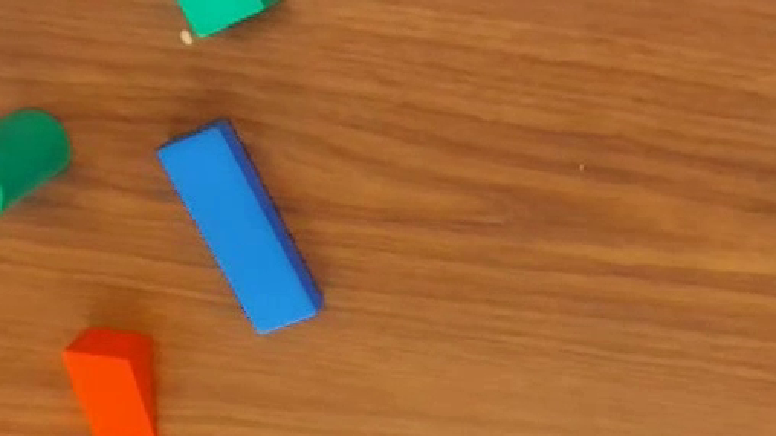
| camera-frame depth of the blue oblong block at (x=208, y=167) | 18.2 in. |
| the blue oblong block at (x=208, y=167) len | 3.5 in. |
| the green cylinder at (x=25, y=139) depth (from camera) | 17.8 in. |
